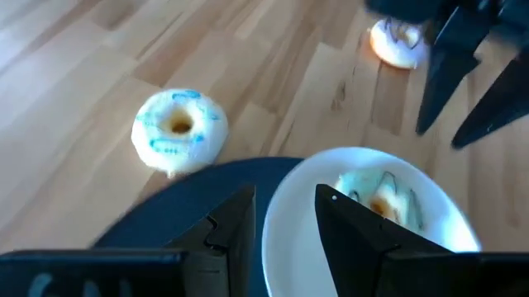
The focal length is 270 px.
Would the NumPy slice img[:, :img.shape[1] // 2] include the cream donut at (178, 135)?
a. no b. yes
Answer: b
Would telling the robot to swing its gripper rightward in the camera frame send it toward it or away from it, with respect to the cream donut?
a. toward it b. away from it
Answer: b
